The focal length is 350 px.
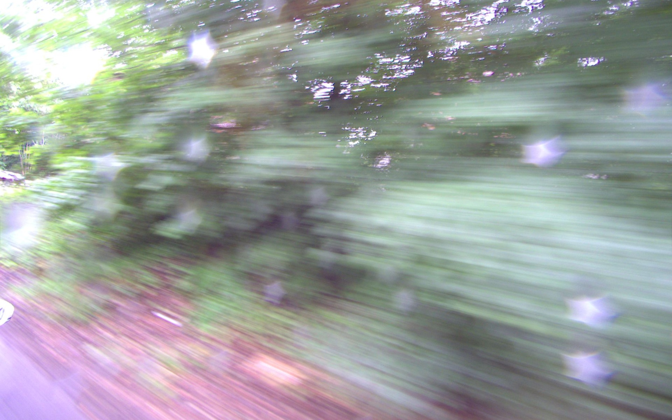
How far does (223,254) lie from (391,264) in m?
2.51

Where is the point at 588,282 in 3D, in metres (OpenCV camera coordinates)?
(1.08, 0.26, 1.48)

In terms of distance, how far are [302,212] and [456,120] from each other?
6.62ft

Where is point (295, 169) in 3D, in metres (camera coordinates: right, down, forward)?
(-0.37, -0.42, 3.06)

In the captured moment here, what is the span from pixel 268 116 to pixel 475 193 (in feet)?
10.5

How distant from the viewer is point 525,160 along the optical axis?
2.51 meters

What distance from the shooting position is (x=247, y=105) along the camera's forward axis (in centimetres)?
363

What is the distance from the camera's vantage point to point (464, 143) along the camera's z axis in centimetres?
285

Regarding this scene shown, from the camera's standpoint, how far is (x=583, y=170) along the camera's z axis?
81.8 inches

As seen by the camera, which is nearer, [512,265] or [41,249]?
[512,265]

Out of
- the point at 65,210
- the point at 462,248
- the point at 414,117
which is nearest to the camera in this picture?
the point at 462,248

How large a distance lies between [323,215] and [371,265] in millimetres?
821

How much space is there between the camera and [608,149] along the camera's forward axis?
179 centimetres

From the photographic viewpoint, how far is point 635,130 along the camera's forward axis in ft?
5.66

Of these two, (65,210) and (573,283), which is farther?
(65,210)

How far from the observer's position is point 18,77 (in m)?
9.57

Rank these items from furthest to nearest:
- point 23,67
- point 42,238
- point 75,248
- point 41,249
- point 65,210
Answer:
point 23,67 > point 42,238 > point 41,249 > point 75,248 > point 65,210

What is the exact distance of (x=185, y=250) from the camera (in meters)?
5.09

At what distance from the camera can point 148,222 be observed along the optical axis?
5.38m

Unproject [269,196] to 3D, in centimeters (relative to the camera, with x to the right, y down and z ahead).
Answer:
(-78, -25, 394)

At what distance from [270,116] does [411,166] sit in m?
2.27

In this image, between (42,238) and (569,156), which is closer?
(569,156)

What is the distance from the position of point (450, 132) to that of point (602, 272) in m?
2.06
